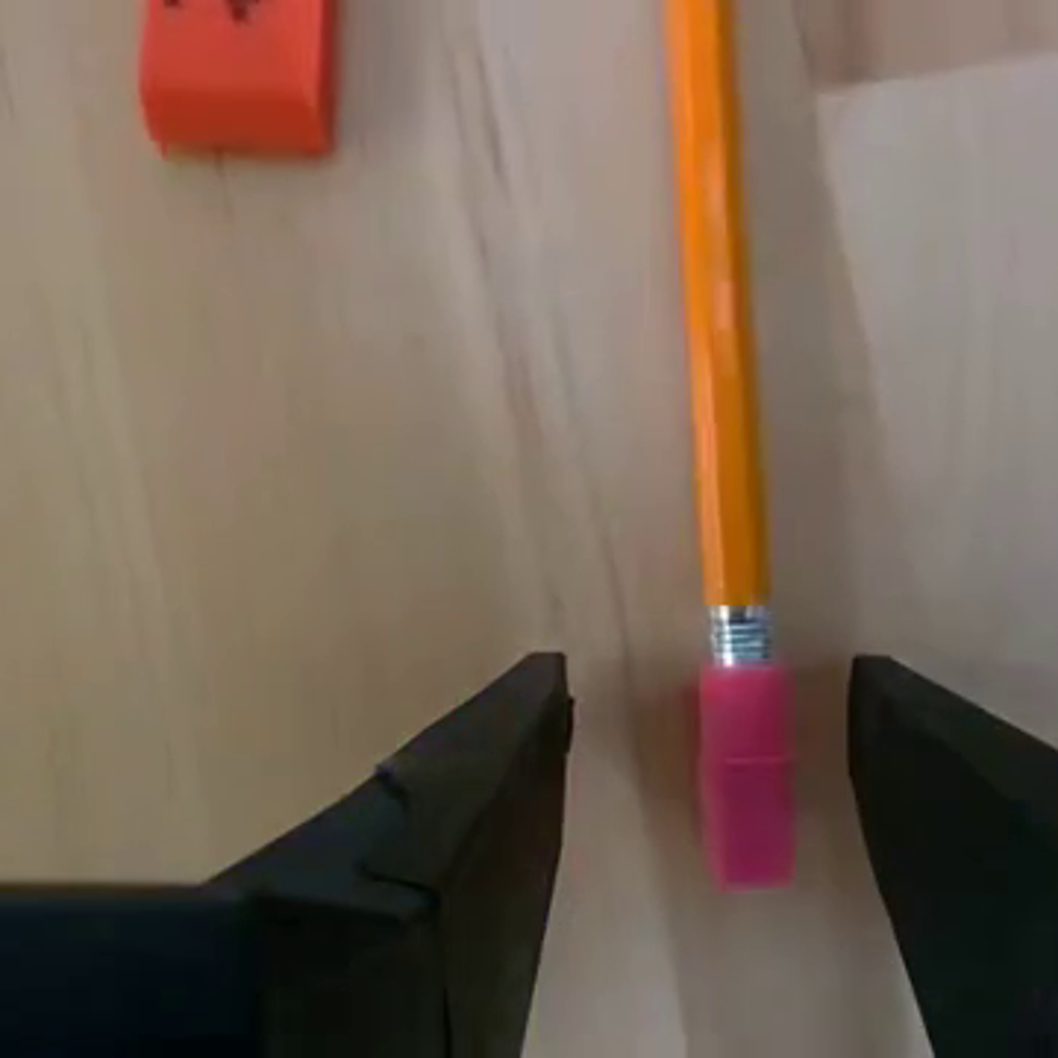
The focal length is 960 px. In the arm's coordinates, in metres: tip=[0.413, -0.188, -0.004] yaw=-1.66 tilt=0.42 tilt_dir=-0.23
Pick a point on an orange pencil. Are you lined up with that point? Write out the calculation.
Orange pencil: at (709, 324)
Where the gripper would land: (726, 703)
Gap right in the image ≈ -0.002 m
Gap up in the image ≈ 0.043 m
Image right, in the arm's axes = (cos(yaw), sin(yaw)) = (cos(-1.66), sin(-1.66)) = (-0.089, -0.996)
Image up, in the arm's axes = (-sin(yaw), cos(yaw)) = (0.996, -0.089)
Move = gap right × image right + gap up × image up = -0.002 × (-0.089, -0.996) + 0.043 × (0.996, -0.089) = (0.043, -0.002) m
Target = tip + move = (0.413, -0.188) + (0.043, -0.002) = (0.456, -0.190) m
Distance to move = √(0.043² + (-0.002)²) = 0.043 m
Lined up (within 0.02 m)? 0.043 ≥ 0.02, so no
